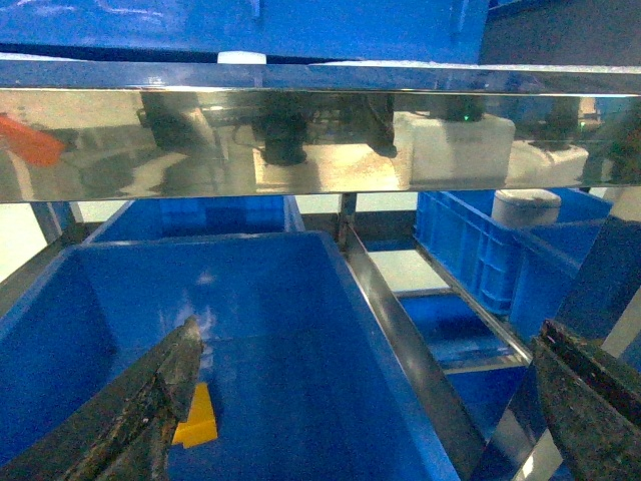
Would you say point (246, 221) lies more than 600 mm from where the camera is? (yes/no) Yes
How far is point (264, 393) from where the picture was taken? About 531 mm
How far is point (575, 382) from point (377, 364)? About 270 mm
500 mm: is point (426, 252) farther than that from the camera? (yes/no) Yes
what is distance of point (393, 373) to the camera About 331 mm
What's the 3D distance point (264, 393) to point (246, 221)? About 549 mm
Which is nearer to us in this shot, point (575, 382) or point (377, 364)? Point (575, 382)
What is the distance between point (419, 360) and point (426, 252), measured point to point? About 518 mm
